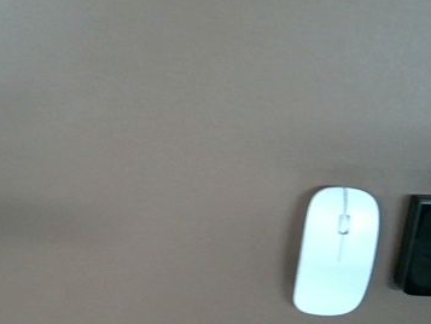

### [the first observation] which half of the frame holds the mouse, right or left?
Right.

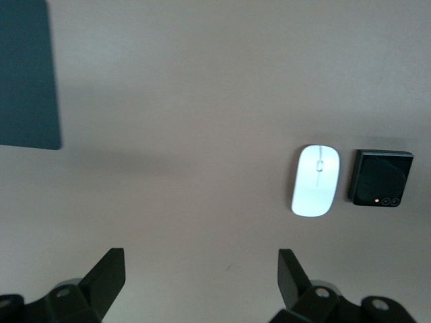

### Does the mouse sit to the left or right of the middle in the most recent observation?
Right.

